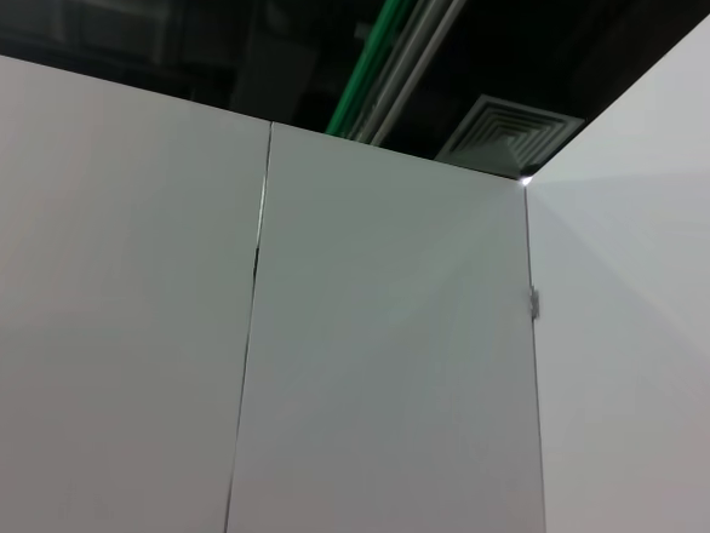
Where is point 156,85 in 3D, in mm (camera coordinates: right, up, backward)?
(-966, 885, -3617)

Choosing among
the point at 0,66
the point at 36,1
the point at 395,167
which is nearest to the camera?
the point at 0,66

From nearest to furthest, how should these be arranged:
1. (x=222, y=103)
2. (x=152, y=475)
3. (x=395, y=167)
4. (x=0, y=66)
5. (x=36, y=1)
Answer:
1. (x=152, y=475)
2. (x=0, y=66)
3. (x=395, y=167)
4. (x=36, y=1)
5. (x=222, y=103)

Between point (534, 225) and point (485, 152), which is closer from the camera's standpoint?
point (534, 225)

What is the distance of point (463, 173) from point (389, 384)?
358mm

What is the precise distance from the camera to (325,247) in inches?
38.56

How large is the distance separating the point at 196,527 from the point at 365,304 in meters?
0.34

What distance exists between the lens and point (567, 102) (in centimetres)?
348.6

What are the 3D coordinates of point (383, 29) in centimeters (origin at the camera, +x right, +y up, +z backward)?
(11.6, 96.1, -298.9)

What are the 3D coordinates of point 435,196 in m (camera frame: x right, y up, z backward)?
(0.118, 0.102, -1.074)

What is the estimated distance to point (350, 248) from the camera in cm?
99.2

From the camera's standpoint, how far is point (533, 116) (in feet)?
11.82

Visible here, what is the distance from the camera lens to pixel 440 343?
98.4cm

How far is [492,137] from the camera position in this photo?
375.0cm

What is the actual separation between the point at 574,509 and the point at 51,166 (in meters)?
0.76

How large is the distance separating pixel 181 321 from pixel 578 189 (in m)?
0.56

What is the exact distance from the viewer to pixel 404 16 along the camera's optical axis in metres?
2.92

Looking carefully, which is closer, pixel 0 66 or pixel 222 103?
pixel 0 66

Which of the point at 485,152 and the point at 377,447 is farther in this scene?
the point at 485,152

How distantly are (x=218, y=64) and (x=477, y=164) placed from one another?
144.2 cm

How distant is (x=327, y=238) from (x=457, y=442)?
0.32 m

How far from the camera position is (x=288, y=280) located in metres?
0.94

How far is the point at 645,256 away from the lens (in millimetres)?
858
